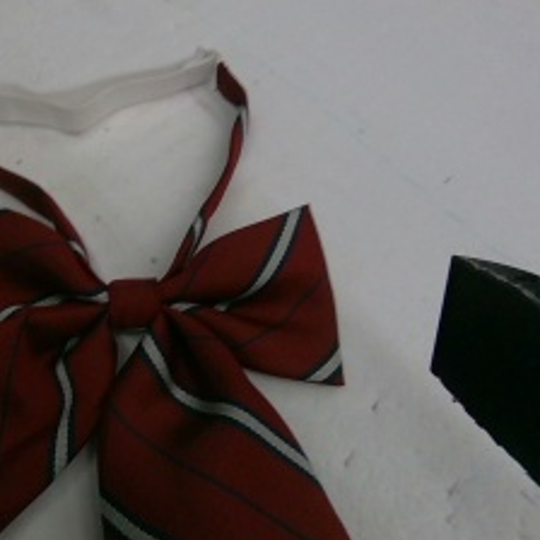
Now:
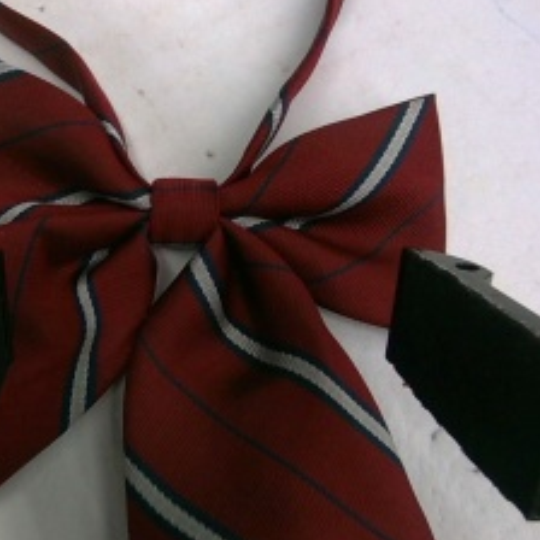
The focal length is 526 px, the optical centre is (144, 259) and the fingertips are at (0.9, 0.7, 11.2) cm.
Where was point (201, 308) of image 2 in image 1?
[153, 375]
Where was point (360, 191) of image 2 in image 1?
[263, 277]
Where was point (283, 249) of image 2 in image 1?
[211, 325]
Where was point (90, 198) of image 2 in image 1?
[62, 299]
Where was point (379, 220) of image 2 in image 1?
[282, 298]
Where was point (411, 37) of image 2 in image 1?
[296, 164]
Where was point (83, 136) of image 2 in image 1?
[55, 252]
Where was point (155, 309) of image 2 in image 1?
[118, 379]
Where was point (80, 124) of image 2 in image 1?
[52, 244]
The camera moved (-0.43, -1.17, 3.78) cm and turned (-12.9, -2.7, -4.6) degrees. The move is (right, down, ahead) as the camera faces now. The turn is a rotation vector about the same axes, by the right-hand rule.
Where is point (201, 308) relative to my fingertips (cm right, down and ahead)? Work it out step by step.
Same point in image 1: (153, 375)
Lens distortion: small
Without the rotation = (153, 375) rotated by (12.9, 2.7, 4.6) degrees = (173, 256)
Shift in y = 256 - 308 = -52 px
Pixels from centre = 256 - 259 = -3 px
Depth = (focal length * move down - pixels from centre * move ahead) / shift = (526 * (-1.17) - (-3) * 3.78) / (-52) = (-615.42 - (-11.34)) / (-52) = -604.08 / (-52) = 11.6 cm
Right of the camera = (x - centre x) * depth / focal length = (201 - 144) * 11.6 / 526 = 1.3 cm
Down from the camera = (y - centre y) * depth / focal length = (308 - 259) * 11.6 / 526 = 1.1 cm
From the fingertips = (right, down, depth) - fingertips = (1.3, 1.1, 11.6) - (0.9, 0.7, 11.2) = (0.4, 0.4, 0.4) cm
Is that point where the fingertips would close? yes
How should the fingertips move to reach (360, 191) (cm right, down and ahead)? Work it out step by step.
Same point in image 1: (263, 277)
Lens distortion: small
Without the rotation = (263, 277) rotated by (12.9, 2.7, 4.6) degrees = (295, 168)
Shift in x = 295 - 360 = -65 px
Pixels from centre = 295 - 144 = 151 px
Depth = (focal length * move right - pixels from centre * move ahead) / shift = (526 * (-0.43) - 151 * 3.78) / (-65) = (-226.18 - 570.78) / (-65) = -796.96 / (-65) = 12.3 cm
Right of the camera = (x - centre x) * depth / focal length = (360 - 144) * 12.3 / 526 = 5.1 cm
Down from the camera = (y - centre y) * depth / focal length = (191 - 259) * 12.3 / 526 = -1.6 cm
From the fingertips = (right, down, depth) - fingertips = (5.1, -1.6, 12.3) - (0.9, 0.7, 11.2) = (4.2, -2.3, 1.1) cm
Is that point where the fingertips would close? no
